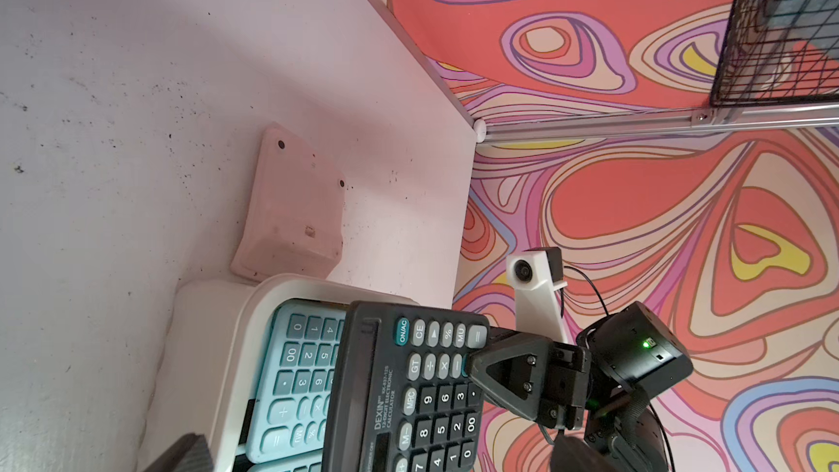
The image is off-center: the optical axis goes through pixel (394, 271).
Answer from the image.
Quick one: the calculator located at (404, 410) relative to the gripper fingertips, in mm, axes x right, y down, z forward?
(4, 35, 118)
